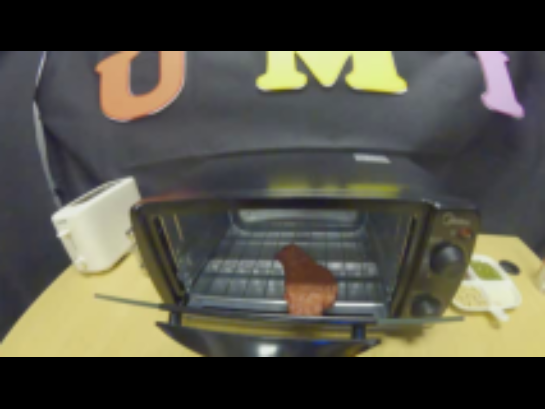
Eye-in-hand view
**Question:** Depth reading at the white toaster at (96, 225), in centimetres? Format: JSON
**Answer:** {"estimate_cm": 42.8}

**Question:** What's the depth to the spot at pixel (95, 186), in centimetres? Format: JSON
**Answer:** {"estimate_cm": 65.9}

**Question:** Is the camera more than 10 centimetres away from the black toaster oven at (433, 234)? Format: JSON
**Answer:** {"estimate": true}

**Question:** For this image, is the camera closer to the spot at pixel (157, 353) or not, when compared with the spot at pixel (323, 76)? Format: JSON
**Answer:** {"estimate": true}

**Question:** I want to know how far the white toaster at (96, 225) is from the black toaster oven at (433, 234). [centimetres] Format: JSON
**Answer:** {"estimate_cm": 53.7}

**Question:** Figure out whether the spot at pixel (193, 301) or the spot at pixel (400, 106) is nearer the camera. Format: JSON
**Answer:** {"estimate": "spot at pixel (193, 301)"}

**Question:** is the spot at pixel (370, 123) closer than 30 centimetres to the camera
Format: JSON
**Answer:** {"estimate": false}

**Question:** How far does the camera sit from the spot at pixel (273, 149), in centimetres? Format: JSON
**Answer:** {"estimate_cm": 60.8}

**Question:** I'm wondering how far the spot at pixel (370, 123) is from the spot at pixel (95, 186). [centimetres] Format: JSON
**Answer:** {"estimate_cm": 76.9}

